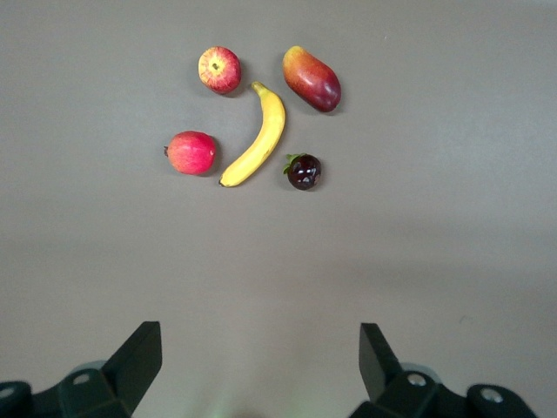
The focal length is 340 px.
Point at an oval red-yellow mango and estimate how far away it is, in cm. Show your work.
Pixel: (308, 76)
Edges: (283, 58), (339, 100)
Size in the image = √((339 - 283)² + (100 - 58)²) = 70 px
Real size ≈ 11.6 cm
Distance = focal length × real size / size in the image = 340 × 11.6 / 70 = 56.3 cm
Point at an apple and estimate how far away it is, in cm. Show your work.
Pixel: (219, 67)
Edges: (219, 46), (219, 93)
Size in the image = 93 - 46 = 47 px
Real size ≈ 7.2 cm
Distance = focal length × real size / size in the image = 340 × 7.2 / 47 = 52.1 cm
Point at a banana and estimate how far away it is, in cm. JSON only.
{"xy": [259, 150], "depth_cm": 57.7}
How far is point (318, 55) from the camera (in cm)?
58.7
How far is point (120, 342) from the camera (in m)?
0.693
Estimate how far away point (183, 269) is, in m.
0.660
